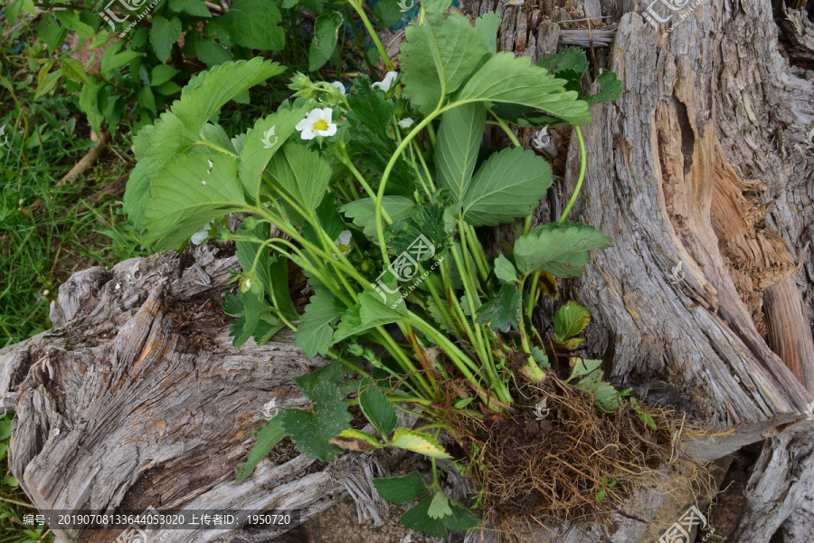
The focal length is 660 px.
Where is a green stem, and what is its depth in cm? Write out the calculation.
Location: (582, 174)
Edge pixels: (563, 220), (579, 127)
Size in the image = sqrt((579 - 563)**2 + (220 - 127)**2) = 94 px
Real size ~ 6.9 cm
Depth = focal length * real size / size in the image = 660 * 6.9 / 94 = 48.4 cm
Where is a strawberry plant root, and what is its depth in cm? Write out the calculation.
Location: (573, 458)
Edge pixels: (470, 463), (687, 451)
Size in the image = sqrt((687 - 470)**2 + (463 - 451)**2) = 217 px
Real size ~ 16.1 cm
Depth = focal length * real size / size in the image = 660 * 16.1 / 217 = 49.0 cm
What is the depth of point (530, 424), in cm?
48.0
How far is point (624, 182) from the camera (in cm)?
51.7
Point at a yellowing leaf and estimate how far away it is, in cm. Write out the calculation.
Location: (418, 442)
Edge pixels: (393, 434), (450, 457)
Size in the image = sqrt((450 - 393)**2 + (457 - 434)**2) = 61 px
Real size ~ 4.3 cm
Depth = focal length * real size / size in the image = 660 * 4.3 / 61 = 46.5 cm
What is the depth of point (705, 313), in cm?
50.3
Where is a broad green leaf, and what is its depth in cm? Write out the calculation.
Location: (523, 88)
Edge pixels: (472, 75), (587, 106)
Size in the image = sqrt((587 - 472)**2 + (106 - 75)**2) = 119 px
Real size ~ 7.6 cm
Depth = focal length * real size / size in the image = 660 * 7.6 / 119 = 42.2 cm
